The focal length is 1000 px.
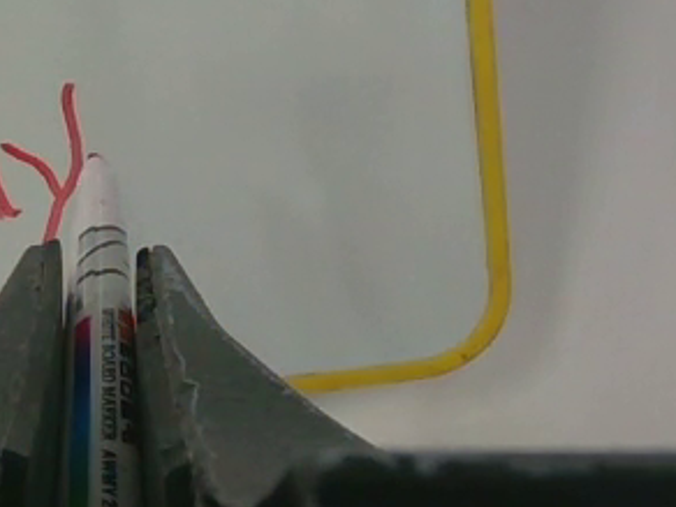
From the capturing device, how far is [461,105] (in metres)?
0.267

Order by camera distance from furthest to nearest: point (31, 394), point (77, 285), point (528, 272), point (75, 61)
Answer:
point (528, 272), point (75, 61), point (77, 285), point (31, 394)

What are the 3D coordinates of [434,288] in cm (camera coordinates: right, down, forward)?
(2.4, 0.9, 28.8)

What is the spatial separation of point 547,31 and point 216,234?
7.17 inches

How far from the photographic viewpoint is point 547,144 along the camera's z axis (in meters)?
0.369

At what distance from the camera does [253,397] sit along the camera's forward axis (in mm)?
90

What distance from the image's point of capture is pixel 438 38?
0.848 ft

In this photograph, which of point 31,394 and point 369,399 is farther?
point 369,399

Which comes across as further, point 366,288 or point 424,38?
point 366,288

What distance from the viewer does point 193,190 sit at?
0.266 m

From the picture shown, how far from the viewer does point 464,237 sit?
0.283m

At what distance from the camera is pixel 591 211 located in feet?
1.169

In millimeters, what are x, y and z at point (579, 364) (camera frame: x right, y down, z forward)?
(70, 32, 331)

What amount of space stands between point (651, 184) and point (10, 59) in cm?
22.1

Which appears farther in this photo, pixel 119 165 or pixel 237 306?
pixel 237 306

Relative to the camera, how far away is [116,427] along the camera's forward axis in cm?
10.5

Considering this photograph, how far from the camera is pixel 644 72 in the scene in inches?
15.17

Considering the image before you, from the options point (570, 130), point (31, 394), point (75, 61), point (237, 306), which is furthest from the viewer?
point (570, 130)

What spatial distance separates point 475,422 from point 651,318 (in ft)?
0.213

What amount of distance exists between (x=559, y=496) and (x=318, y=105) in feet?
0.755

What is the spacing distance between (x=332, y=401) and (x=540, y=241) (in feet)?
0.294

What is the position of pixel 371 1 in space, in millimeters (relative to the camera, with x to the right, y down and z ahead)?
(8, -63, 251)
